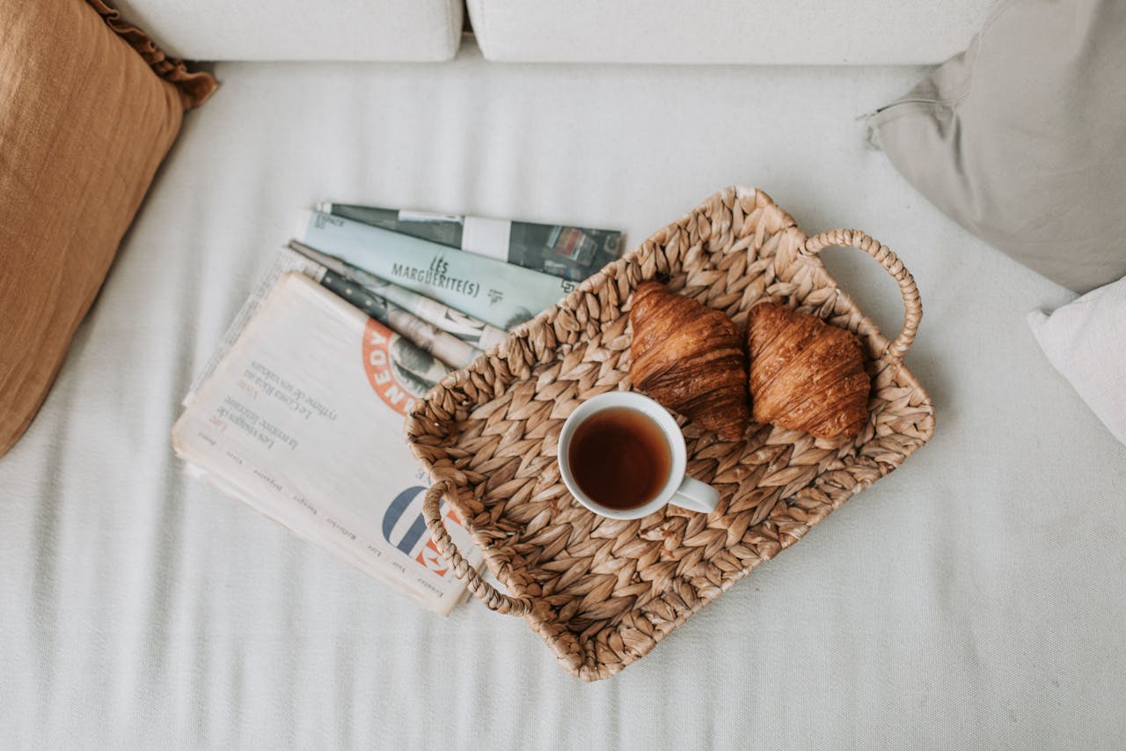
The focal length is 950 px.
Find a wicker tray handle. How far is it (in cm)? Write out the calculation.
Pixel: (891, 268)
Edge pixels: (840, 230), (917, 330)
Size in pixels = sqrt((917 - 840)^2 + (330 - 230)^2) = 126 px
Physical size ≈ 10.6 cm
Distance from the camera = focal length * physical size / size in pixels = 950 * 10.6 / 126 = 79.9 cm
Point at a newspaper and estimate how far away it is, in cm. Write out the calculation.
Pixel: (325, 438)
Edge pixels: (250, 322), (439, 610)
Size in pixels = sqrt((439 - 250)^2 + (610 - 322)^2) = 344 px
Physical size ≈ 33.6 cm
Distance from the camera = focal length * physical size / size in pixels = 950 * 33.6 / 344 = 92.8 cm
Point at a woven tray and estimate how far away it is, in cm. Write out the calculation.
Pixel: (749, 476)
Edge pixels: (465, 579), (902, 264)
Size in pixels = sqrt((902 - 465)^2 + (579 - 264)^2) = 539 px
Physical size ≈ 49.6 cm
Distance from the camera = focal length * physical size / size in pixels = 950 * 49.6 / 539 = 87.4 cm
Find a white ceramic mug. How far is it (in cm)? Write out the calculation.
Pixel: (676, 450)
Edge pixels: (571, 414), (715, 507)
Size in pixels = sqrt((715 - 571)^2 + (507 - 414)^2) = 171 px
Physical size ≈ 14.5 cm
Distance from the camera = focal length * physical size / size in pixels = 950 * 14.5 / 171 = 80.6 cm
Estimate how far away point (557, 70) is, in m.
1.01
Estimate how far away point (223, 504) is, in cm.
92.7
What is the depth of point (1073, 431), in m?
0.93
